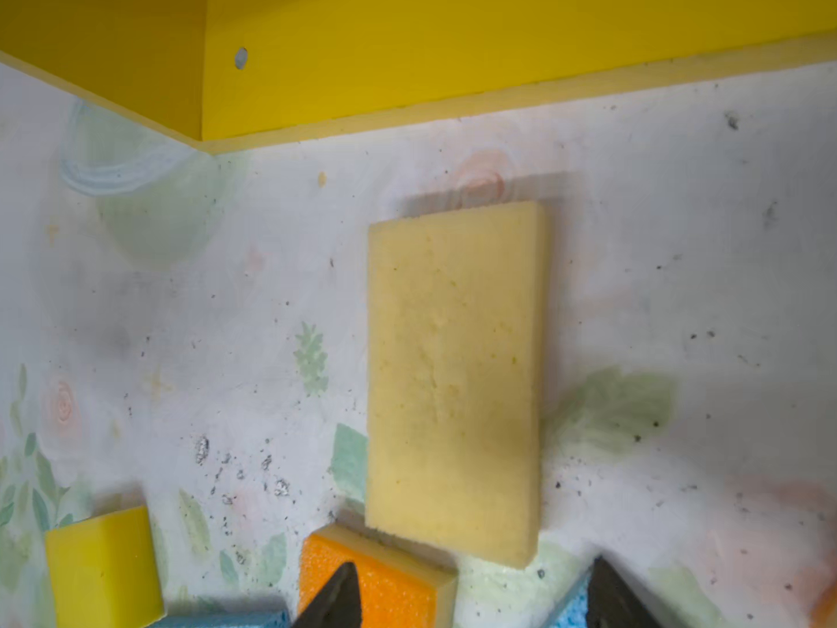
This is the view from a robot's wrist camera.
Horizontally, the gripper falls on this side of the yellow sponge at 100,560 in the photo: right
Carrying the pale tan sponge at 458,266 to the yellow sponge at 100,560 means a horizontal move to the left in the frame.
the yellow sponge at 100,560 is the destination; in depth from the camera, the pale tan sponge at 458,266 goes farther
